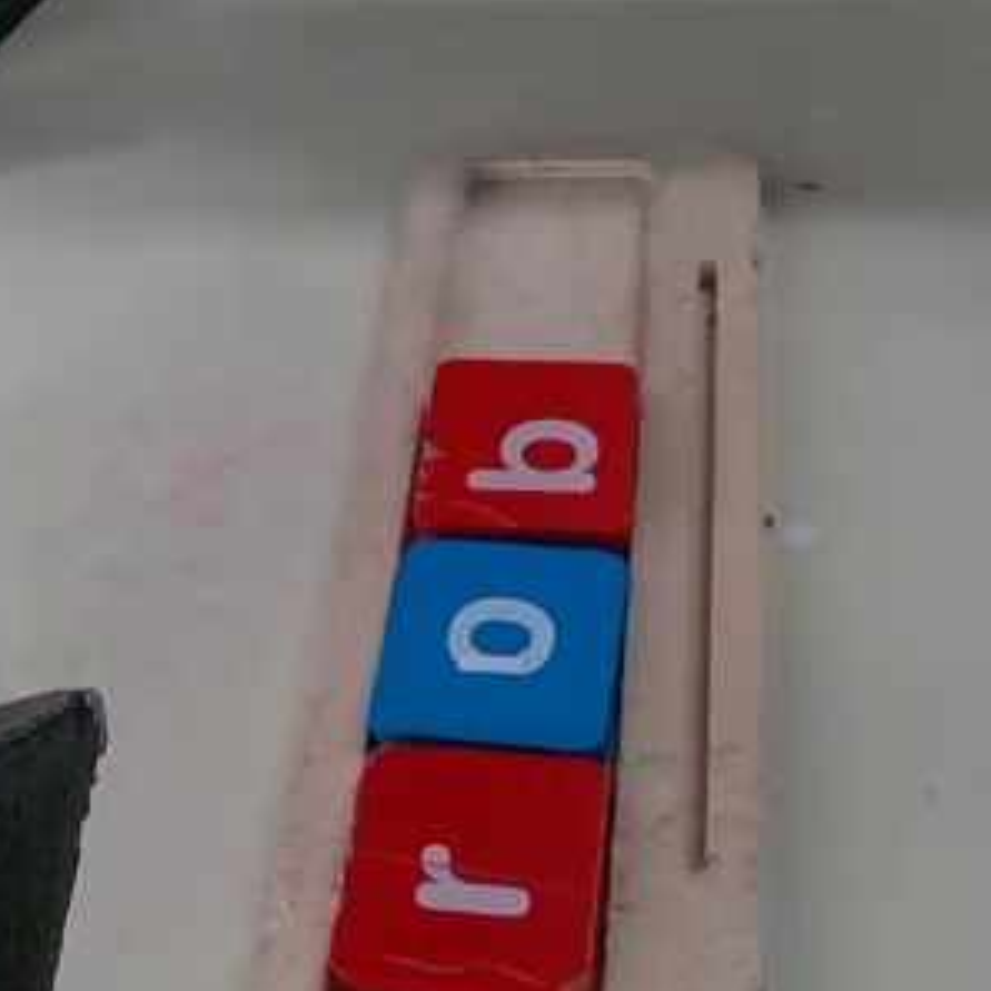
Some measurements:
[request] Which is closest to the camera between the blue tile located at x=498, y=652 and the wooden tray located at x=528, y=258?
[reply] the blue tile
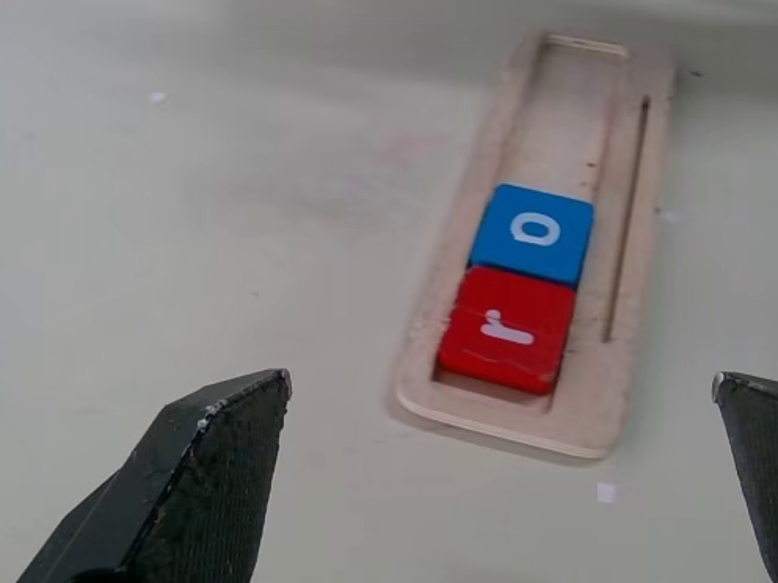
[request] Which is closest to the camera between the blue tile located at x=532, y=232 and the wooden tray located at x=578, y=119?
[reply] the blue tile
